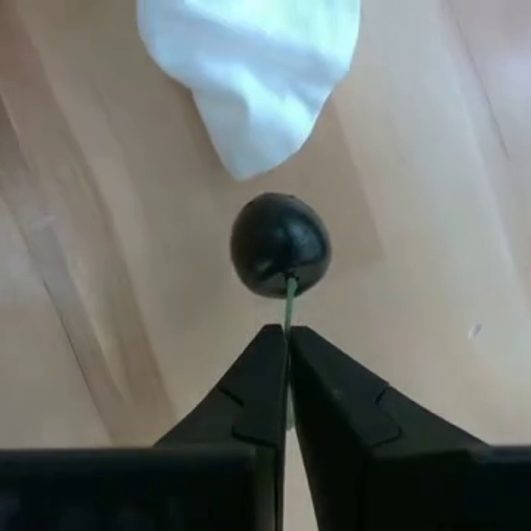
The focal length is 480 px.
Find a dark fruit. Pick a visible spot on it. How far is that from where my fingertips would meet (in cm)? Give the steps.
Where the fingertips would meet: pixel (300, 345), depth ~ 10.9 cm
Dark fruit: pixel (280, 245), depth ~ 11.6 cm
Ahead = object depth - fingertip depth = 11.6 - 10.9 = 0.7 cm
Right of the fingertips ~ -0.4 cm
Down from the fingertips ~ -2.3 cm
Straight-line distance = sqrt(ahead**2 + right**2 + down**2) = sqrt(0.7**2 + (-0.4)**2 + (-2.3)**2) = 2.4 cm
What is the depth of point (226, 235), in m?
0.14
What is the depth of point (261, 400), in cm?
6.9
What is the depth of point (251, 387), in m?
0.07
